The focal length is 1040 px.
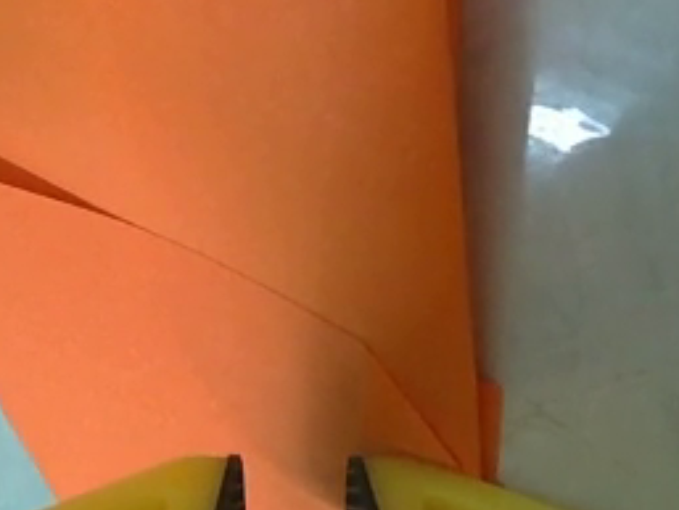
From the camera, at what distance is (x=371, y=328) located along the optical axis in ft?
0.286

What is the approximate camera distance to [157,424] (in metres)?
0.120

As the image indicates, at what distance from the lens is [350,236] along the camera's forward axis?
0.084 metres

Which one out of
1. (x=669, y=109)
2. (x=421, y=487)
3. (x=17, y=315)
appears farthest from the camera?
(x=17, y=315)

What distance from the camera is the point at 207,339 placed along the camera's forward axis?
104 millimetres

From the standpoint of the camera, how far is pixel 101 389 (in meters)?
0.126

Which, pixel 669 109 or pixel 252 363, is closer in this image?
pixel 669 109

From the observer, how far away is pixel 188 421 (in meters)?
0.114

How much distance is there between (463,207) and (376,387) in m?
0.020

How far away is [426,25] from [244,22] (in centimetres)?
1.7

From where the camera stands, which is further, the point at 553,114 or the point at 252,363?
the point at 252,363

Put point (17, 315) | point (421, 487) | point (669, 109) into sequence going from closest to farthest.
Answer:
1. point (669, 109)
2. point (421, 487)
3. point (17, 315)

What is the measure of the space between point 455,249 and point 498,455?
19mm

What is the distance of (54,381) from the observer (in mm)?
136

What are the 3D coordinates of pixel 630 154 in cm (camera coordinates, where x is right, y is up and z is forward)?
(1.8, 0.6, 6.6)

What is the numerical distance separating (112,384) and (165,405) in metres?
0.010

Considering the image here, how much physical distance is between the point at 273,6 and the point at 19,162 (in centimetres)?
5.1

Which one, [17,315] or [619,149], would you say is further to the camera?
[17,315]

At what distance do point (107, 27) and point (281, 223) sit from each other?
0.025 meters

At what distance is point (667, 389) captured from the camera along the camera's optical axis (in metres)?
0.072

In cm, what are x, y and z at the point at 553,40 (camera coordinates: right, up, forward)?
(1.4, 1.4, 6.6)

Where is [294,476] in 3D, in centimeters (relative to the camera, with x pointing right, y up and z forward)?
(-0.5, -2.1, 10.4)

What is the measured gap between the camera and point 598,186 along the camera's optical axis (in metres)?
0.069
